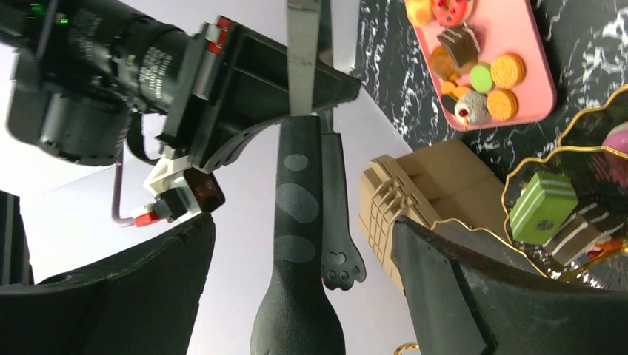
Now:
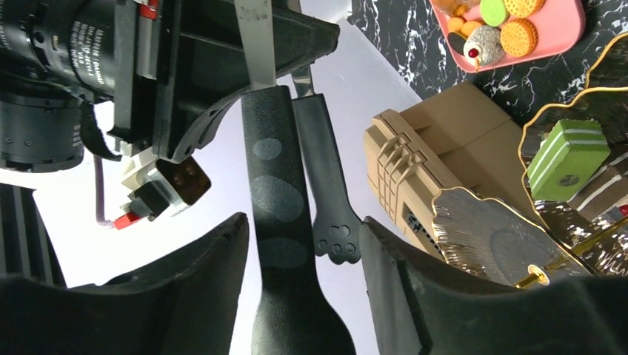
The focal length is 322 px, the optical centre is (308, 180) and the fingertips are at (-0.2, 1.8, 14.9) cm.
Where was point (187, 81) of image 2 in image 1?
[229, 106]
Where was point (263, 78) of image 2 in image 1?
[301, 108]
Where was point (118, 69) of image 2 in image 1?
[177, 88]
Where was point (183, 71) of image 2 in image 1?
[228, 97]
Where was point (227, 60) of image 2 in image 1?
[266, 94]
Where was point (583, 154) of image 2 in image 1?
[557, 202]
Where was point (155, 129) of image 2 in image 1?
[194, 141]
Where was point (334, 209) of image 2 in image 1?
[335, 236]
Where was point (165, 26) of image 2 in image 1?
[224, 61]
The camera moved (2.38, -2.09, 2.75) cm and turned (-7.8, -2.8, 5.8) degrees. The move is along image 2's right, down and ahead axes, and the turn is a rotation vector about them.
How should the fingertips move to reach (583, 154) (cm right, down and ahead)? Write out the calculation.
Same point in image 1: (557, 202)
Lens distortion: small
With the camera's turn undone = (557, 202) rotated by (7.8, 2.8, -5.8) degrees = (583, 131)
Shift in y = 131 - 154 = -23 px
Pixels from centre = 131 - 180 = -49 px
Depth = (focal length * move down - pixels from centre * move ahead) / shift = (322 * (-2.09) - (-49) * 2.75) / (-23) = (-672.98 - (-134.75)) / (-23) = -538.23 / (-23) = 23.4 cm
Right of the camera ~ 20.4 cm
Down from the camera ~ -1.9 cm
From the fingertips = (right, down, depth) - fingertips = (20.4, -1.9, 23.4) - (-0.2, 1.8, 14.9) = (20.6, -3.7, 8.5) cm
If I closed now, would that point be between the fingertips? no
